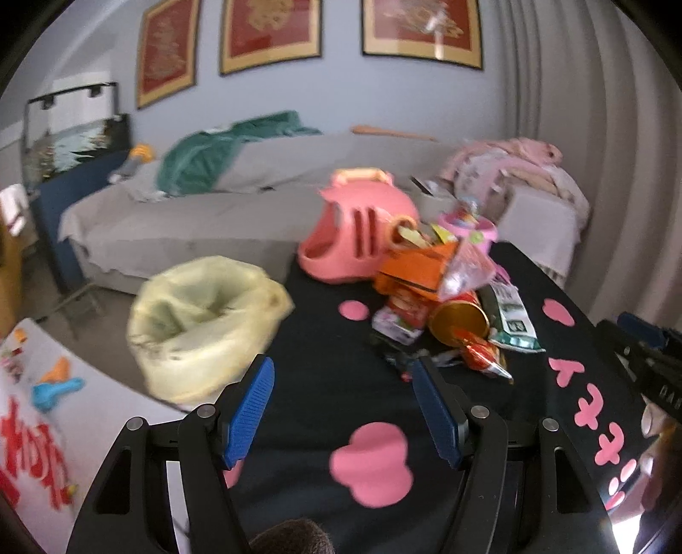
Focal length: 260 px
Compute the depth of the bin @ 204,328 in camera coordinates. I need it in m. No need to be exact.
around 0.30 m
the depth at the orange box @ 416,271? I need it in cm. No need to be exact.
around 29 cm
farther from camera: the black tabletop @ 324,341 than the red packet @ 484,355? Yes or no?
yes
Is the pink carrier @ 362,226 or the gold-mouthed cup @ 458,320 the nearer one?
the gold-mouthed cup
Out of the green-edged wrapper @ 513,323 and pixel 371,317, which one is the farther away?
pixel 371,317
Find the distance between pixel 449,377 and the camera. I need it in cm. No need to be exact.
around 27 cm
